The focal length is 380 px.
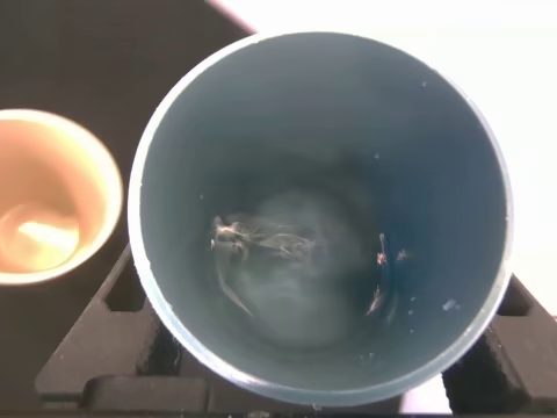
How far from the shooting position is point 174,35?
343mm

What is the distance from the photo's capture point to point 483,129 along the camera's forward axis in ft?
0.24

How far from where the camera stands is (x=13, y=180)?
217 mm

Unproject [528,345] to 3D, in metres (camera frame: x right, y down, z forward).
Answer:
(0.049, 0.026, 0.072)

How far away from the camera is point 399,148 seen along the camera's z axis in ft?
0.32

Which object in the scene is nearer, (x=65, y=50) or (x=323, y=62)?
(x=323, y=62)

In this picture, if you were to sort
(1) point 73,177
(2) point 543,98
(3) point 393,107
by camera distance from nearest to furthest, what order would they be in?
(3) point 393,107
(1) point 73,177
(2) point 543,98

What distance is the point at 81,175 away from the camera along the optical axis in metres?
0.21

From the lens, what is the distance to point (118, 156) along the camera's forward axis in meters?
0.29

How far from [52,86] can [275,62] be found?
0.27m

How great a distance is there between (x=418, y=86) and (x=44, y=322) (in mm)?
263

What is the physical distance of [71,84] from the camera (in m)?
0.29

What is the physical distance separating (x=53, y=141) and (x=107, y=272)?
0.11 m

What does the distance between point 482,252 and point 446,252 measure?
0.62 inches

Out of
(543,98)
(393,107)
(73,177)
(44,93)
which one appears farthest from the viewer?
(543,98)

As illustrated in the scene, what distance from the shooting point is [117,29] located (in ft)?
1.03

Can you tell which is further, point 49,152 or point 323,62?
point 49,152

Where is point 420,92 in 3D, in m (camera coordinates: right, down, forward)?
(0.031, -0.025, 0.081)

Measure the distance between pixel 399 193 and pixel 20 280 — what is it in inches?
6.15

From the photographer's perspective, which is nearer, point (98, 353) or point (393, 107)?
point (98, 353)

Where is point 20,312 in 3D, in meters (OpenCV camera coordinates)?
(-0.165, 0.066, 0.236)

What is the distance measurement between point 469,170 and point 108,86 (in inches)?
11.67

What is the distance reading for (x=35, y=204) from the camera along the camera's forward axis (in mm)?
249
